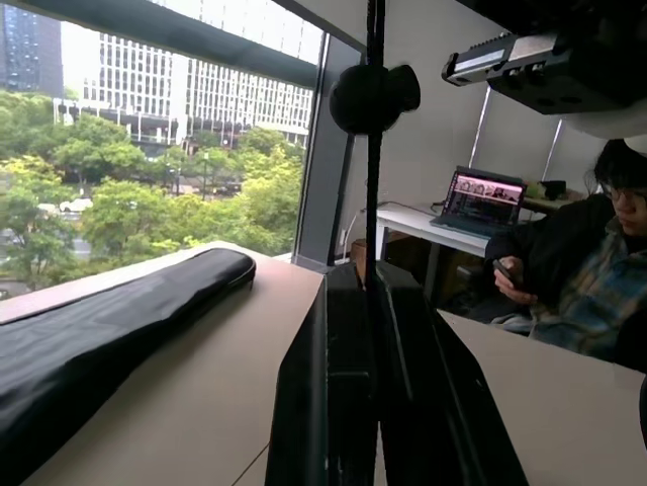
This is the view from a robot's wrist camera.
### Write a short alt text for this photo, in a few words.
Gripper over a table by a window

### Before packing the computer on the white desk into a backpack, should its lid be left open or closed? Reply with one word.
Closed

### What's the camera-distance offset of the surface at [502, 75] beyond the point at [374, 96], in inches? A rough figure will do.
2 in

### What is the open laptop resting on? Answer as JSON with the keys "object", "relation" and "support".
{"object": "laptop", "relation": "on", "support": "white desk"}

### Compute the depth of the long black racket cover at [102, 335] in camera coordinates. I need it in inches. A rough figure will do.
14 in

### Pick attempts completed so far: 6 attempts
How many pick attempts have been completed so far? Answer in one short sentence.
So far, 6 attempts have been completed.

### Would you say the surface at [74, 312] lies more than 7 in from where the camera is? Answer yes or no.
yes

